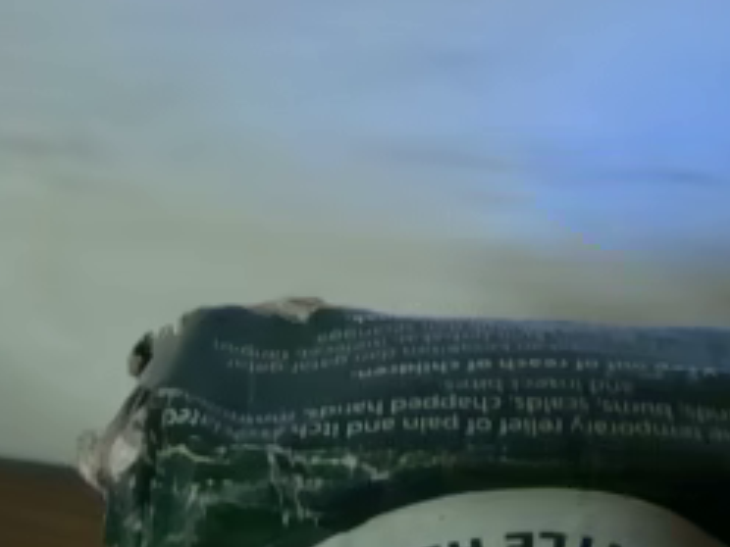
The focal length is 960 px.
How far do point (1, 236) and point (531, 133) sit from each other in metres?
0.142

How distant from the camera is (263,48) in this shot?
0.179 metres

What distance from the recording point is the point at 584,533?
62 mm

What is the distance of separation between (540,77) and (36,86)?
0.105m

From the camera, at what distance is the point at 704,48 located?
15.0 cm

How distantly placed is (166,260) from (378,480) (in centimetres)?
17.9

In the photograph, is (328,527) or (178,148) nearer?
(328,527)

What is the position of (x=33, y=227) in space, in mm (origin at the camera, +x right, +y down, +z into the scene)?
(-79, -11, 242)

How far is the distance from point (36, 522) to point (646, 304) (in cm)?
22.4

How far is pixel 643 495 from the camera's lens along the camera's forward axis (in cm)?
6.2

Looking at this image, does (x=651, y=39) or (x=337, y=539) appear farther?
(x=651, y=39)

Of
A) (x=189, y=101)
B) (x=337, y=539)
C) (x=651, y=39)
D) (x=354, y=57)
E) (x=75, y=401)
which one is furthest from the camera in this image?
(x=75, y=401)

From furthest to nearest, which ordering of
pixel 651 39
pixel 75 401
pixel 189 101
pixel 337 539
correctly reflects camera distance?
1. pixel 75 401
2. pixel 189 101
3. pixel 651 39
4. pixel 337 539

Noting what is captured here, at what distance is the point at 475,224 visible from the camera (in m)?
0.196

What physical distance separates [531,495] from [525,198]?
12.9 centimetres

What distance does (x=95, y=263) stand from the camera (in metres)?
0.245

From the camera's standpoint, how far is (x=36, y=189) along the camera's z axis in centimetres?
23.0

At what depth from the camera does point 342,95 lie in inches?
7.14

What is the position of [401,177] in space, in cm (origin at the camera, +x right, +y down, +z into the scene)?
(0.8, -1.9, 19.2)

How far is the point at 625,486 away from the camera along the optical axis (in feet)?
0.204

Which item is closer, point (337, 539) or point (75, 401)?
point (337, 539)

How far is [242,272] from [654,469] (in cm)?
17.5

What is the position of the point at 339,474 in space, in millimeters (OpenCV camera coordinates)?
(-1, 13, 65)
